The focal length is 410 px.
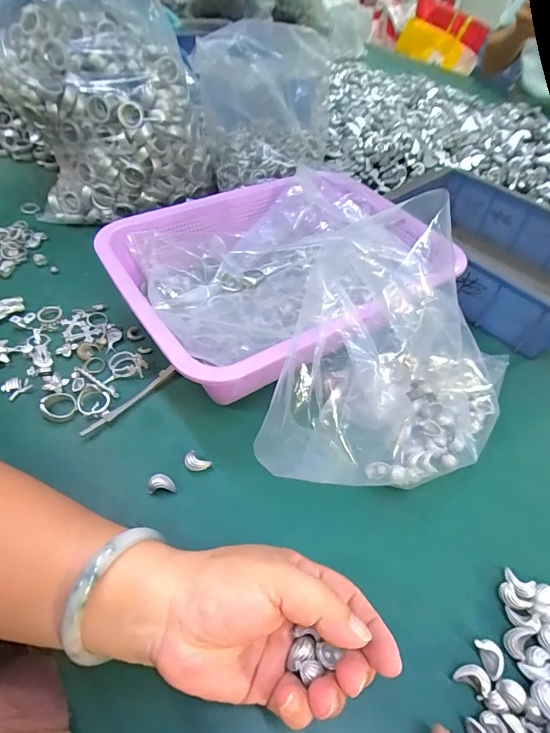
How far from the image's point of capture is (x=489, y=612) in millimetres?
270

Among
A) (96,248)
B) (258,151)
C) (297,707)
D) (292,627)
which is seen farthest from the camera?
(258,151)

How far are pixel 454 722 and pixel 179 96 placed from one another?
0.608 metres

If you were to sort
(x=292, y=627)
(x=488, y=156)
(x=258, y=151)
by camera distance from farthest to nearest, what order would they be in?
(x=488, y=156), (x=258, y=151), (x=292, y=627)

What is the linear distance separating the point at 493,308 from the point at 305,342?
9.62 inches

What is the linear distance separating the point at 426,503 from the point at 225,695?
0.618 ft

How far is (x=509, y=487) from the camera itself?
0.329m

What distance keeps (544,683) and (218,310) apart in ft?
1.136

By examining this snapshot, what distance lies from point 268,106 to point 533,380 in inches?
18.18

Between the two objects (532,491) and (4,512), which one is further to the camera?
(532,491)

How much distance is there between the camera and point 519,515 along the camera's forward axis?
1.034 ft

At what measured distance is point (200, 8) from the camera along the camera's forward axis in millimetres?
1253

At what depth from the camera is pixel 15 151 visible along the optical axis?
0.597 m

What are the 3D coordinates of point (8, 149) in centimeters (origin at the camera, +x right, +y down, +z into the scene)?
(-38.2, -31.2, 59.3)

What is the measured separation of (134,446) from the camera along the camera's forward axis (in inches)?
13.00

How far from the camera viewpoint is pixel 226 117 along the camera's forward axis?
0.519 meters

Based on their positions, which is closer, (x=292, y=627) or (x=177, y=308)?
(x=292, y=627)

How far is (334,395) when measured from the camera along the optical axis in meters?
0.305

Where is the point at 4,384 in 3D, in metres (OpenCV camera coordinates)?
(-0.232, 0.016, 0.353)

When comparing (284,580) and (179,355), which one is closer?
(284,580)

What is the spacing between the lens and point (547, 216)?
49.3 centimetres

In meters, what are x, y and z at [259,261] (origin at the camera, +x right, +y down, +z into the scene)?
(-0.016, -0.110, 0.434)

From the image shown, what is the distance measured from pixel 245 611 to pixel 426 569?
15.9 cm
